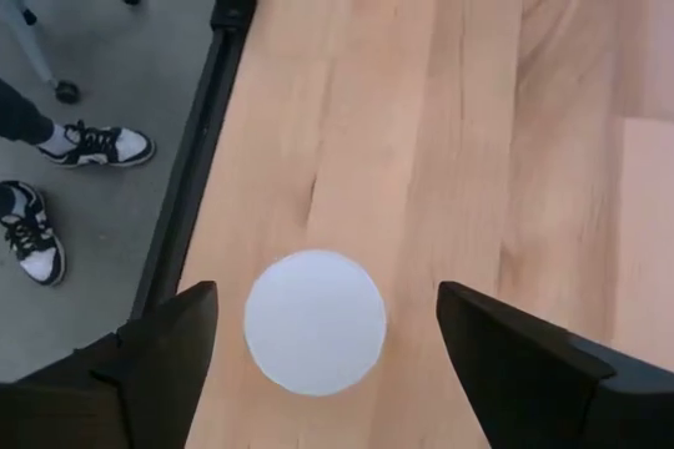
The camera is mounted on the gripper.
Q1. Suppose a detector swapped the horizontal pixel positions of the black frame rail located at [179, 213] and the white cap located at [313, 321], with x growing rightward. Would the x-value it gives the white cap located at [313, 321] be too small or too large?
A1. too small

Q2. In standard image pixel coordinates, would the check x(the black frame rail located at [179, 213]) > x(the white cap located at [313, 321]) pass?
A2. no

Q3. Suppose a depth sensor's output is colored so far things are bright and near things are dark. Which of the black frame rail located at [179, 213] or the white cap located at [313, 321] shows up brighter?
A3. the black frame rail

